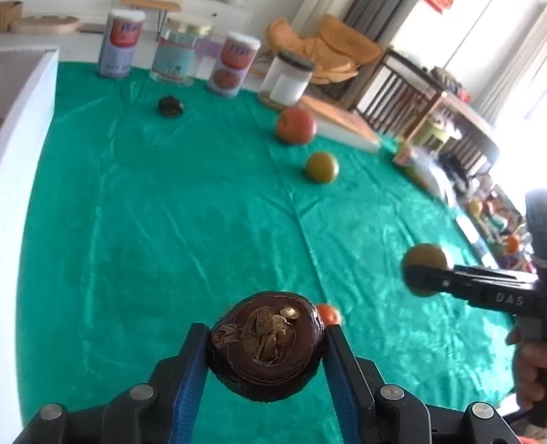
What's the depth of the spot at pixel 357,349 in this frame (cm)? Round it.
30
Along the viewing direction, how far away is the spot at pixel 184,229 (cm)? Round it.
31
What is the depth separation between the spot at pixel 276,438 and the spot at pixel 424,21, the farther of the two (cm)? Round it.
183
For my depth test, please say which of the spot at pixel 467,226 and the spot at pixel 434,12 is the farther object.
spot at pixel 434,12
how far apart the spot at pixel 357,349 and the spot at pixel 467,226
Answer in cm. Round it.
57
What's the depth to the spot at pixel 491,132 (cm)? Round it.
220
